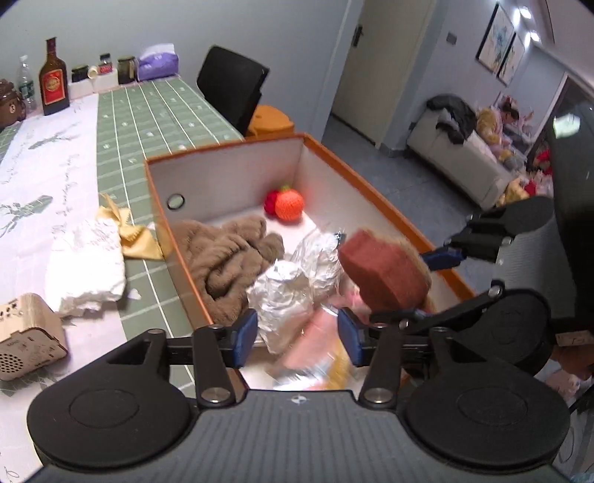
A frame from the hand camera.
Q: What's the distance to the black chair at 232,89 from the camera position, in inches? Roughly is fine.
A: The camera is separated from the black chair at 232,89 by 25 inches.
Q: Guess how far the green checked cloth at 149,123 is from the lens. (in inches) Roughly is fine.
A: From the lens, the green checked cloth at 149,123 is about 21 inches away.
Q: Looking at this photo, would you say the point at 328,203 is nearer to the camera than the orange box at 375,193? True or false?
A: False
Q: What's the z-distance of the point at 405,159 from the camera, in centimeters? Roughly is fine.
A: In this image, the depth of the point at 405,159 is roughly 244 centimeters.
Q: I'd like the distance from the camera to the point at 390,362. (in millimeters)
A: The point at 390,362 lies at roughly 75 millimeters from the camera.
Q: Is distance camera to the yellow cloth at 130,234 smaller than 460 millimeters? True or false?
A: True
